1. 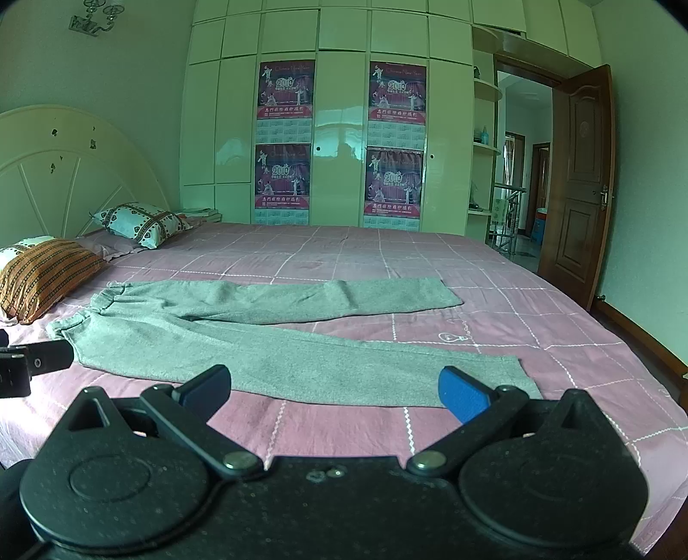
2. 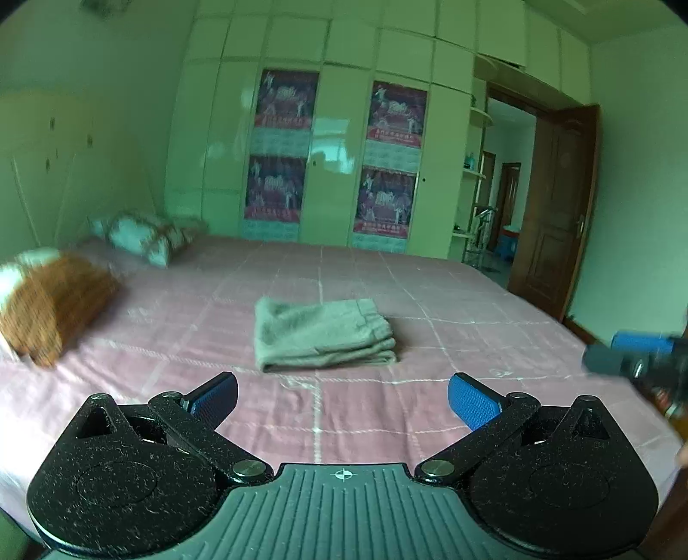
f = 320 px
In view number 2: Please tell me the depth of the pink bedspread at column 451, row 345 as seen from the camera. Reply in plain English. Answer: The scene depth at the pink bedspread at column 451, row 345 is 0.75 metres.
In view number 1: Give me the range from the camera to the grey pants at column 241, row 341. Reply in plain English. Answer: The camera sees the grey pants at column 241, row 341 at a depth of 0.52 metres.
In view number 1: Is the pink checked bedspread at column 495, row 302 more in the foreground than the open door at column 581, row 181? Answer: yes
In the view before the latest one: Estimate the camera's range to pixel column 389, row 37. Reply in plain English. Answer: In camera coordinates, pixel column 389, row 37 has a depth of 1.62 metres.
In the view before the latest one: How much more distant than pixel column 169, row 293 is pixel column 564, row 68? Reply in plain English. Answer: The front-to-back separation from pixel column 169, row 293 back to pixel column 564, row 68 is 1.02 metres.
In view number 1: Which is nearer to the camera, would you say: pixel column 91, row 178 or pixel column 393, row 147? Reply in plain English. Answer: In the depth comparison of pixel column 91, row 178 and pixel column 393, row 147, the closer one is pixel column 91, row 178.
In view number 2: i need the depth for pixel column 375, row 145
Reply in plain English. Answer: The depth of pixel column 375, row 145 is 1.95 metres.
